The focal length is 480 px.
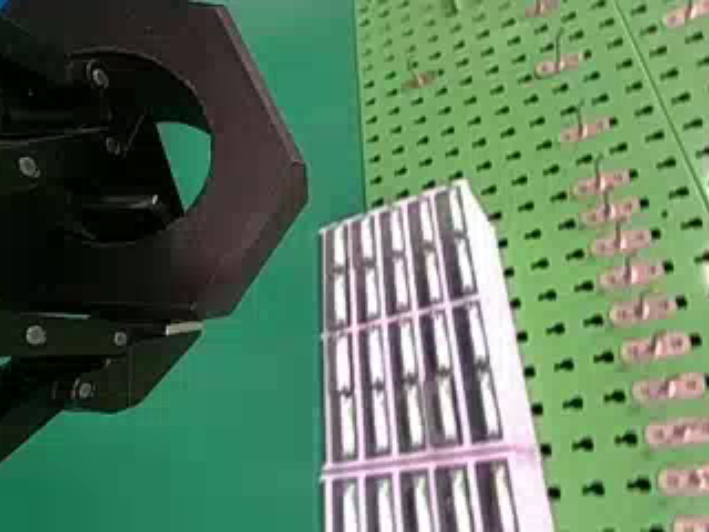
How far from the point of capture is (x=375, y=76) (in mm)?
1016

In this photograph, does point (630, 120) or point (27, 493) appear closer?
point (27, 493)

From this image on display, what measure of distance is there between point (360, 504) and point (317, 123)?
0.573 metres

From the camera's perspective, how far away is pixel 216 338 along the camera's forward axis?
0.469m

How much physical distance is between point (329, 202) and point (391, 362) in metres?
0.298

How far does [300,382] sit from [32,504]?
11.52 inches

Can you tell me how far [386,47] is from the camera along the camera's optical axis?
1.034 m

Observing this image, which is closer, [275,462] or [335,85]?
[275,462]

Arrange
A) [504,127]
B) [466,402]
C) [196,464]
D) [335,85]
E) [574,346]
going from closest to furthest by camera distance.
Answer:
[196,464]
[466,402]
[574,346]
[504,127]
[335,85]

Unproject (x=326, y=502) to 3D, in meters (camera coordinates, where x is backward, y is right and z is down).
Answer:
(-0.531, -0.030, 0.262)

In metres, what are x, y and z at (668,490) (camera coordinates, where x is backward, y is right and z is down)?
(-0.473, 0.331, 0.238)

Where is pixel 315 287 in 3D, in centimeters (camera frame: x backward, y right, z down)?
(-65.0, -5.1, 2.8)

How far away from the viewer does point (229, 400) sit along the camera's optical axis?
46.1cm

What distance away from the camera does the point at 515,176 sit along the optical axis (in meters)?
0.743

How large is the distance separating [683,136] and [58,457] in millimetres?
725

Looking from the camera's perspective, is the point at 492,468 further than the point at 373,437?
No

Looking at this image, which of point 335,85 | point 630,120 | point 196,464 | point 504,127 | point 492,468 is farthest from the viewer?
point 335,85

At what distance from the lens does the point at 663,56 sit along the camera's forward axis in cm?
69.8

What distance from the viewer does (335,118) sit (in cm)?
87.2

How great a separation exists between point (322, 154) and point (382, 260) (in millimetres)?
250

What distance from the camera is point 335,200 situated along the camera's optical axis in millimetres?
779

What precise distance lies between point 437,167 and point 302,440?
516mm

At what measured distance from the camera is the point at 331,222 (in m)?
0.741
